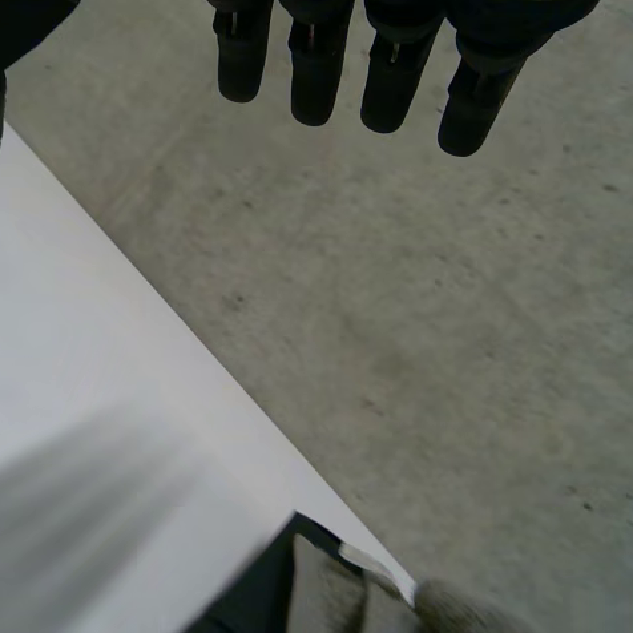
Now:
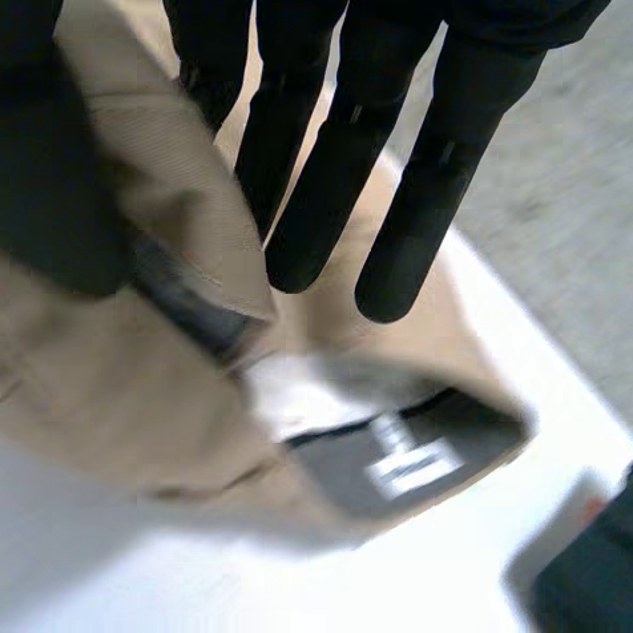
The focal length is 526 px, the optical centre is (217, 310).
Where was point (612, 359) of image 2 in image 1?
[308, 424]
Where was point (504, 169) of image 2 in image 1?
[214, 267]
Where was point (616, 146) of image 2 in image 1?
[289, 251]
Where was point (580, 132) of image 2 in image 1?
[264, 239]
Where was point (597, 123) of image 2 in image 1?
[274, 232]
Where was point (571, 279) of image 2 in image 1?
[272, 359]
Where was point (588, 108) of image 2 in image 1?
[267, 220]
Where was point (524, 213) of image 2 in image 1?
[232, 304]
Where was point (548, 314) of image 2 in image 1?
[260, 389]
